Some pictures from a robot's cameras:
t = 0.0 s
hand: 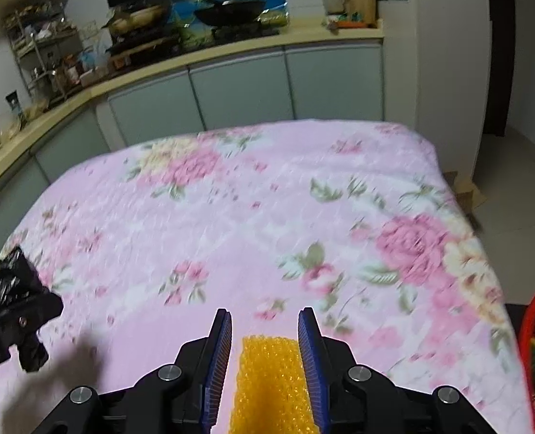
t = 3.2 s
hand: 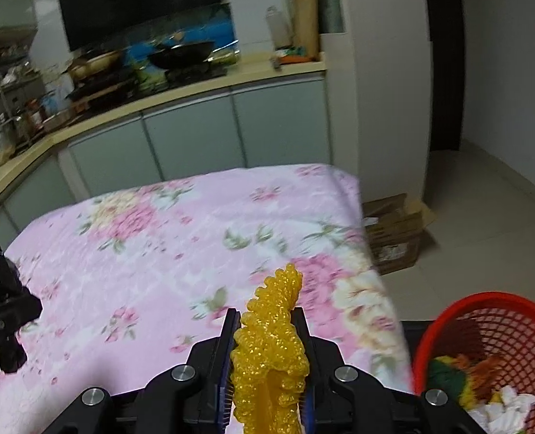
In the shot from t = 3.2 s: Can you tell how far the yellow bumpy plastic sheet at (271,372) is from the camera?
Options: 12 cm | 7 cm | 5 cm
7 cm
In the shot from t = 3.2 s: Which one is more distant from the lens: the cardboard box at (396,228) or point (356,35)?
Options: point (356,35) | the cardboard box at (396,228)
the cardboard box at (396,228)
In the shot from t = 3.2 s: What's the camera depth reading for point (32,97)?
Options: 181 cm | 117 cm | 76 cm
117 cm
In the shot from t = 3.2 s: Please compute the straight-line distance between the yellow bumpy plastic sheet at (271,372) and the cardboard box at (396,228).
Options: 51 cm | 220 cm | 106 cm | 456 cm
106 cm
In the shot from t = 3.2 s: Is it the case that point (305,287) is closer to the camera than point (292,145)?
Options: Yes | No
Yes
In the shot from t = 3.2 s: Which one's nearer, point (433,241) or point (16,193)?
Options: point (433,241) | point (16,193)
point (16,193)
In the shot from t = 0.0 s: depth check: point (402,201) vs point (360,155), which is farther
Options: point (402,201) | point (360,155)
point (360,155)
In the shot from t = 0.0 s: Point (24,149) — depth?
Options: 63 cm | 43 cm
63 cm
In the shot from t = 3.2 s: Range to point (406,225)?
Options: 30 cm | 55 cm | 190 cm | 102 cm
102 cm
